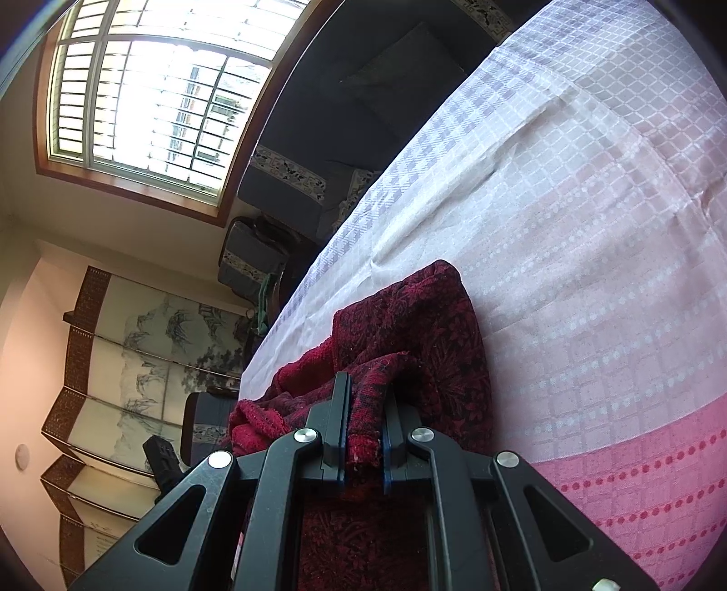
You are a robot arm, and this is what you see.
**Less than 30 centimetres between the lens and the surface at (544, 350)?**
yes

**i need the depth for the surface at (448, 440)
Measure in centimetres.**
7.4 centimetres

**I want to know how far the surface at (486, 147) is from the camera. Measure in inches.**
6.7 inches

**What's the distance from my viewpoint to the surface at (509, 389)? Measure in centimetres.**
12.0 centimetres

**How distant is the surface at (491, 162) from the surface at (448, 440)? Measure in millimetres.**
182 millimetres

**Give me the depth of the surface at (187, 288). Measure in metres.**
1.877 metres

